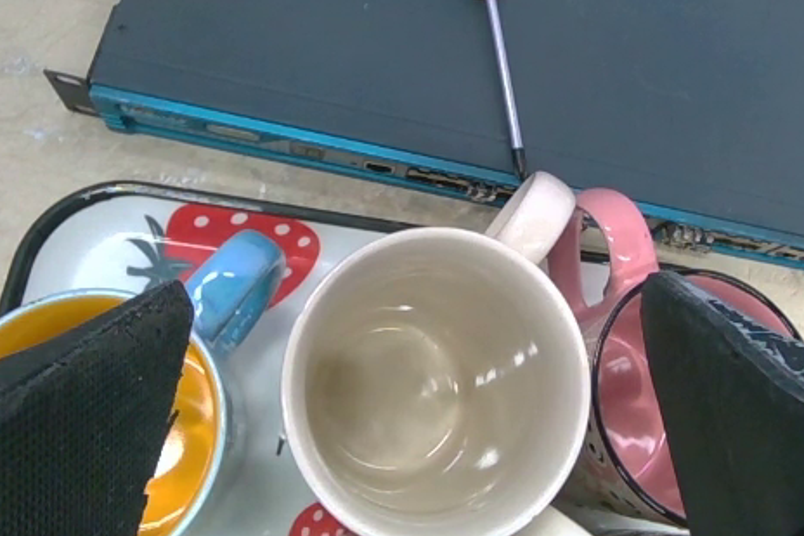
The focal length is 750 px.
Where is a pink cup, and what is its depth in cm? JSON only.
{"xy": [624, 481], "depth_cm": 23.0}
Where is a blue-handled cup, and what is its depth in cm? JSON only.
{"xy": [231, 287], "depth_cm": 25.3}
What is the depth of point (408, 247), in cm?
23.1
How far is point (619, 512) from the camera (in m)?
0.249
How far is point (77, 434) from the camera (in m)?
0.101
